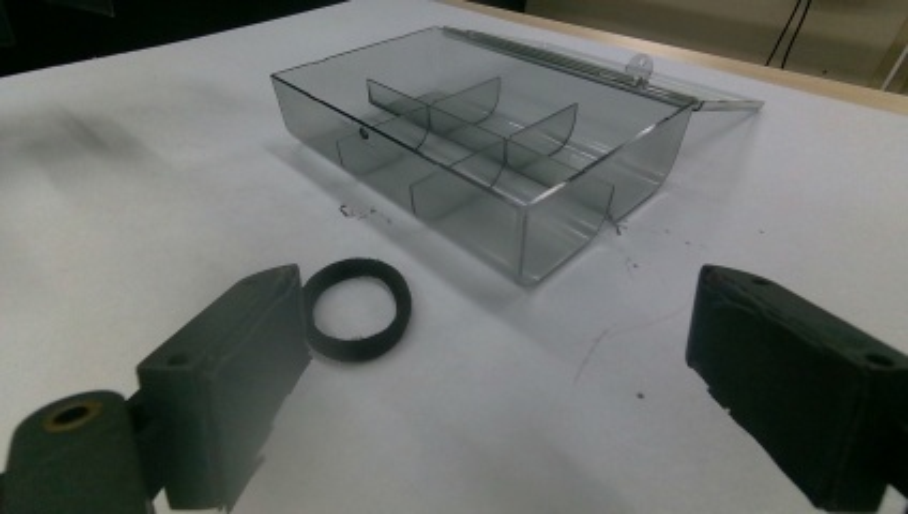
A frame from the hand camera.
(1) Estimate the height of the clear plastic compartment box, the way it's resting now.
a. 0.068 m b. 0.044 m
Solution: b
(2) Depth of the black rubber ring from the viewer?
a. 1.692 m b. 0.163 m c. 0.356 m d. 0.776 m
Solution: b
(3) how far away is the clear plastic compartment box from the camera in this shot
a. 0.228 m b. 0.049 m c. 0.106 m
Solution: a
